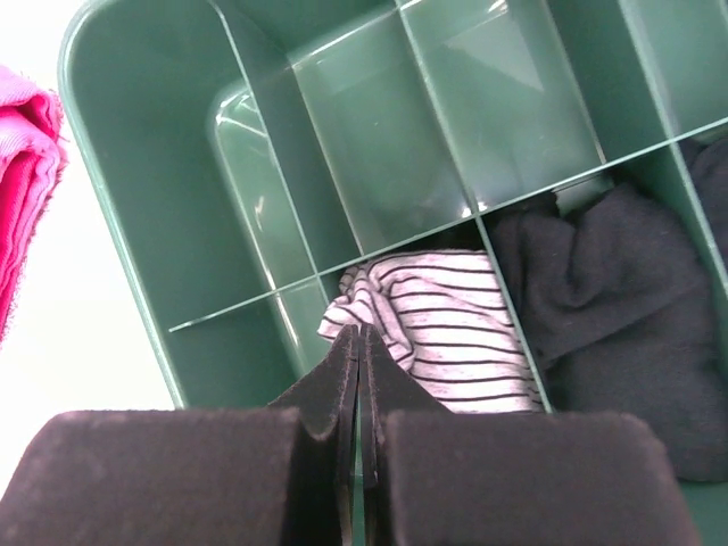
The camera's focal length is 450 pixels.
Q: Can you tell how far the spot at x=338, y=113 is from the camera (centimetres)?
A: Around 22.0 centimetres.
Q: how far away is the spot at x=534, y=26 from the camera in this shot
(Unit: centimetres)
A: It's roughly 19.4 centimetres from the lens.
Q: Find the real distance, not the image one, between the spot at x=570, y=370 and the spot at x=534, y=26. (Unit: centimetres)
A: Around 14.8 centimetres, point to point.
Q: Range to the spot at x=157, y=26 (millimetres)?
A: Roughly 171 millimetres from the viewpoint.
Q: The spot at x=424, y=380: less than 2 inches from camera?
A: No.
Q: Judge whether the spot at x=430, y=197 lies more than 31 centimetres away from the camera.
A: No.
